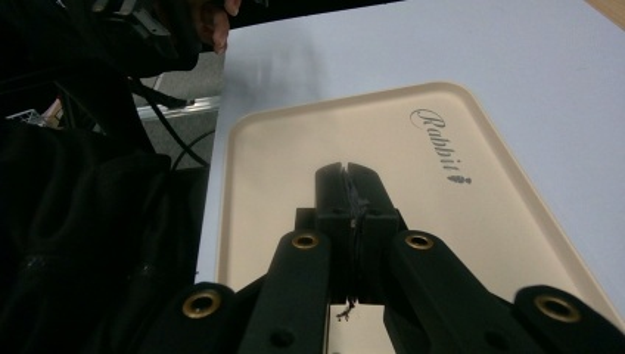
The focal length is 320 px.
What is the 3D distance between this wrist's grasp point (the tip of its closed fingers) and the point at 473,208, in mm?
203

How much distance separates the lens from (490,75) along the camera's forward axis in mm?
367

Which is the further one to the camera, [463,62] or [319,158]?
[463,62]

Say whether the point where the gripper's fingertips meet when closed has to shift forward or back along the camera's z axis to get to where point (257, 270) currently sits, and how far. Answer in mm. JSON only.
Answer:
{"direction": "forward", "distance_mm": 149}

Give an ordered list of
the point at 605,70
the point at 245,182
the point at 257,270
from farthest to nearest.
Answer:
the point at 605,70, the point at 245,182, the point at 257,270

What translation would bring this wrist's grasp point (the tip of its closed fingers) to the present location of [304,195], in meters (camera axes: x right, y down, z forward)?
(-0.016, 0.011, 0.188)

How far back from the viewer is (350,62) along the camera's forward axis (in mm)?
415

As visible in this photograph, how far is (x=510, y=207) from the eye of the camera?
0.265m

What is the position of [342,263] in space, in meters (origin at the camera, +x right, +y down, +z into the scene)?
(0.008, 0.022, 0.082)

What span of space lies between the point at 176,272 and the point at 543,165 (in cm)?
35.4

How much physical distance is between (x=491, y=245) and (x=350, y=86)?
9.20 inches

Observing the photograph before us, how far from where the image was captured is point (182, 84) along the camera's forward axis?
1.511m

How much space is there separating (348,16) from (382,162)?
28.6cm

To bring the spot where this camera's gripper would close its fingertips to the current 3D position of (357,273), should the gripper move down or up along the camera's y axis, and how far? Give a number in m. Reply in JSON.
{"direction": "down", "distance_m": 0.019}

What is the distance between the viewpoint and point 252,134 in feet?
1.168

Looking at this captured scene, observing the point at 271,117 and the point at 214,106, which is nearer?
the point at 271,117

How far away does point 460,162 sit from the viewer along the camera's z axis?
298 millimetres

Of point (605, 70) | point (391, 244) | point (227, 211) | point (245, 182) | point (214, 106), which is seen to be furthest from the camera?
point (214, 106)

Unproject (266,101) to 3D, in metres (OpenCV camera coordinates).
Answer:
(-0.056, -0.092, 0.392)

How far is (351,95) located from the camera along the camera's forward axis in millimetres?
358

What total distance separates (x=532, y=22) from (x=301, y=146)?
13.93 inches

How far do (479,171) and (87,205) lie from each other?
357 mm

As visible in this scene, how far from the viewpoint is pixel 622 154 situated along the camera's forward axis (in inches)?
11.17

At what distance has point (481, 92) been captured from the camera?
0.353 m

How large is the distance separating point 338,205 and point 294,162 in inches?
9.58

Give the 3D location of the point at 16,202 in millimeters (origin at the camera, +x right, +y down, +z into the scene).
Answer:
(-248, 22, 268)

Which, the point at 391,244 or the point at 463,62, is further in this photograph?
the point at 463,62
